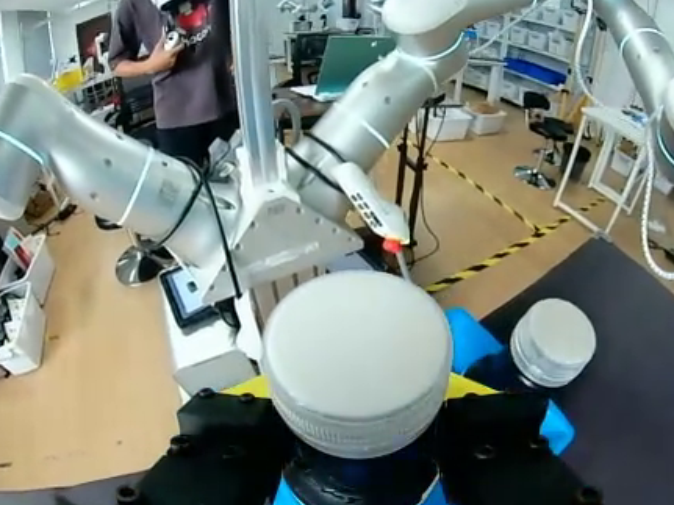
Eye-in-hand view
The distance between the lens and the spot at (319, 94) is 1.0 m.
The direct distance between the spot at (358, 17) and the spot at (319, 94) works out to 5.0 m.
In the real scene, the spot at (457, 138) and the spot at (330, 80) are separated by 2.0 m, point to point.
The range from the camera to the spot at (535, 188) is 2.0 m.
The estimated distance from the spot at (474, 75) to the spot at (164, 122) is 4.0 m.
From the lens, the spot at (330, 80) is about 1.0 m away.
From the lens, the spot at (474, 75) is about 3.7 m away.
